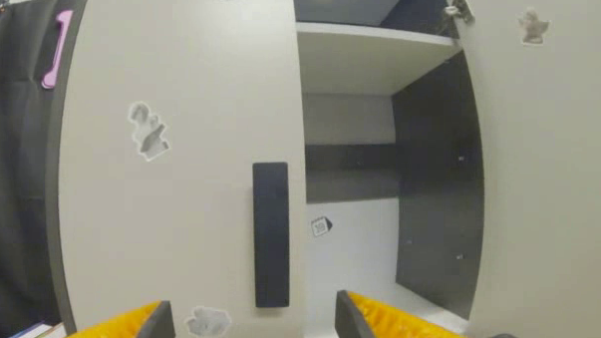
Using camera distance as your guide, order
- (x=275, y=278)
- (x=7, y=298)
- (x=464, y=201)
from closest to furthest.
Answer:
(x=275, y=278) < (x=464, y=201) < (x=7, y=298)

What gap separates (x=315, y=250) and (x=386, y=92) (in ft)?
1.28

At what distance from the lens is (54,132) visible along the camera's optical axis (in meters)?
0.27

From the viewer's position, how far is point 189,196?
0.29m

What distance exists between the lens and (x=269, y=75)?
308mm

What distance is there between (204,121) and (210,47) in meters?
0.09

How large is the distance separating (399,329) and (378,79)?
50.9 centimetres

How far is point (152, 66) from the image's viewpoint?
29.0cm

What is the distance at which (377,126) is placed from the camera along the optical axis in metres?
0.65

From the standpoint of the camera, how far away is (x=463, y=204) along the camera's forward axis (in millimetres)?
433

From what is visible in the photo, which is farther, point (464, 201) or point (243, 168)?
point (464, 201)

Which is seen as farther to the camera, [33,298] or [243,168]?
[33,298]

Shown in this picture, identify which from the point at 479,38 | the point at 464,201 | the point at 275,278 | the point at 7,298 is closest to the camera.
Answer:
the point at 275,278

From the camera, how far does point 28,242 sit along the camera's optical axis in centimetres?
68.3

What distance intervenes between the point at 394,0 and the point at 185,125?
18.72 inches

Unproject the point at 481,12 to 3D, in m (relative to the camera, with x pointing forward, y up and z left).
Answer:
(0.325, 0.222, -0.252)

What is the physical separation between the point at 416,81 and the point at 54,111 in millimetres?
568

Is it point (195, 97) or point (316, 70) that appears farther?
point (316, 70)

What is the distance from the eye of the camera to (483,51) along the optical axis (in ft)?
1.13

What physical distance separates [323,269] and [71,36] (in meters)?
0.63

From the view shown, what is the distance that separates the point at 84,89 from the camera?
0.905 ft

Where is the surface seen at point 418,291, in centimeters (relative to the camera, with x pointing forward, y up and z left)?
(55.7, -27.4, -23.8)

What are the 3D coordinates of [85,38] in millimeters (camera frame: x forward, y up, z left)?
(279, 171, 247)
